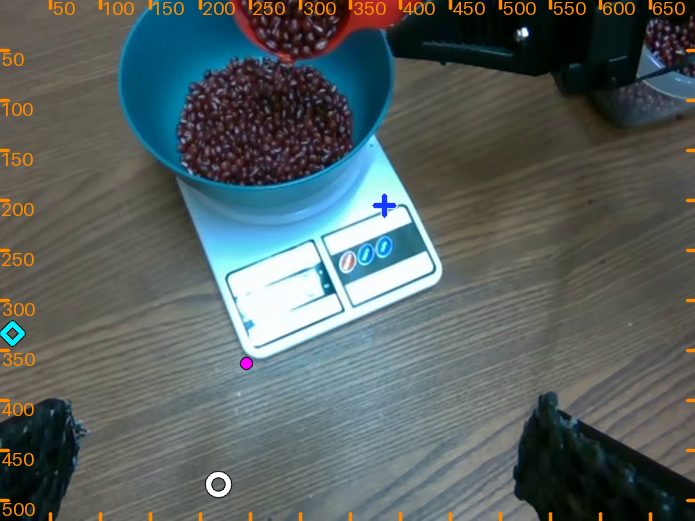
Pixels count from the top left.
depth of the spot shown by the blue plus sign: 0.348 meters
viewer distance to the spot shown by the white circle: 0.296 meters
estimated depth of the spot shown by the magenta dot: 0.322 meters
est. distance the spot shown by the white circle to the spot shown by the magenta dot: 0.078 meters
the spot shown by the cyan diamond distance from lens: 0.310 meters
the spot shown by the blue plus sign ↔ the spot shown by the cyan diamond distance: 0.281 meters
